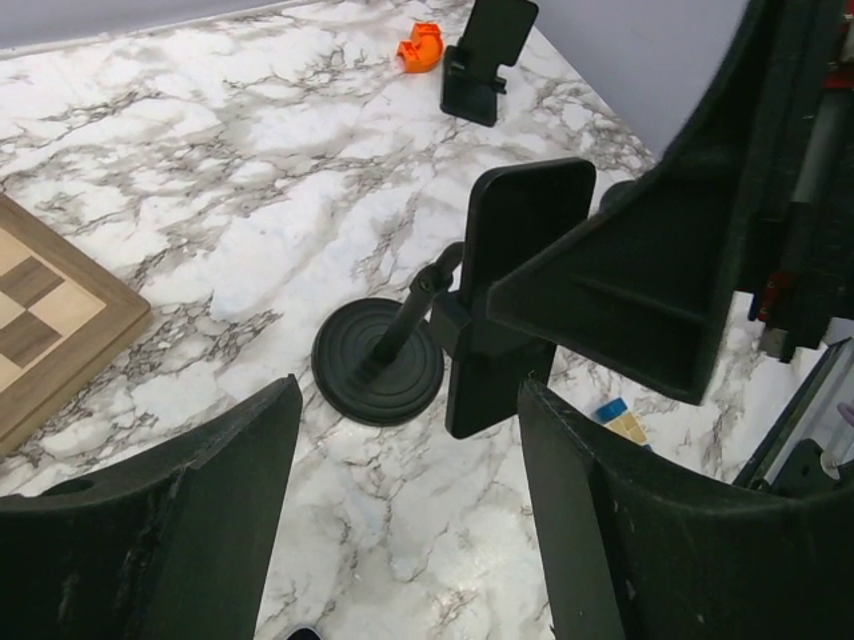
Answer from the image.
- Which direction, left or right, do you sweep the black phone at column 523, row 206 to get it closer to the gripper, as the camera sees it?
- Left
- If a scanner read the photo column by column starting from the left, which would it reach first: the black phone at column 523, row 206 or the black round disc at column 375, row 394?
- The black round disc
- By the rule that equal-sized things look smaller with distance, which of two equal-sized objects at these positions would seem smallest, the black phone at column 523, row 206 or the black round disc at column 375, row 394?
- The black round disc
